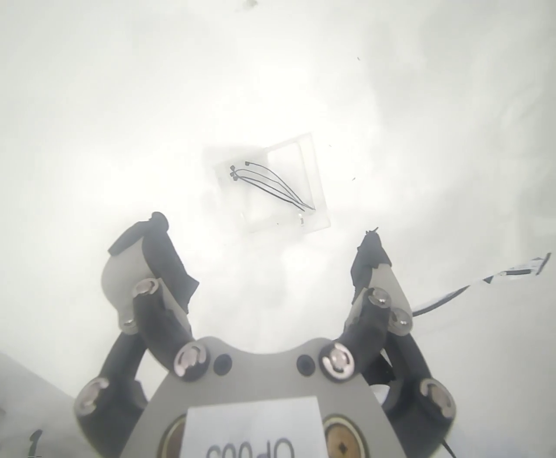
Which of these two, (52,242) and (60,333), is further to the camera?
(60,333)

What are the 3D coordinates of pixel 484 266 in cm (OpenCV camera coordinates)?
(30.9, 5.6, 27.6)

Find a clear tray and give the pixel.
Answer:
[319,220]

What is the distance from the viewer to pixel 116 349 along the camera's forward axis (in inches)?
2.94

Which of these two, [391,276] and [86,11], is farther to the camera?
[86,11]

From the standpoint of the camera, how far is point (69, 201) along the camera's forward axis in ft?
0.72

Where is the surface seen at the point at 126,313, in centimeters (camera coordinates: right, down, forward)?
(-5.8, 3.5, 7.9)

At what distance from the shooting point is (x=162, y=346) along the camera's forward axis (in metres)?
0.07

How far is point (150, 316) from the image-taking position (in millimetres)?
73

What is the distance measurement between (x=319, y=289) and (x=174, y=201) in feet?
0.73

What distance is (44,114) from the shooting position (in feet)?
0.63

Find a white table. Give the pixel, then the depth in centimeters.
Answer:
[130, 108], 19.1 centimeters

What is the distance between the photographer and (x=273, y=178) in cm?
22.0

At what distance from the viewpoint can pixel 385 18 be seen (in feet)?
0.58

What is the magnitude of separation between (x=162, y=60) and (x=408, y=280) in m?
0.39

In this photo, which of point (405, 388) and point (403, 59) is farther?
point (403, 59)

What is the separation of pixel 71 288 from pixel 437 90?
49.0 centimetres

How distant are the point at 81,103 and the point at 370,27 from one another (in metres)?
0.28

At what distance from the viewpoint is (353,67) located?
0.616 ft
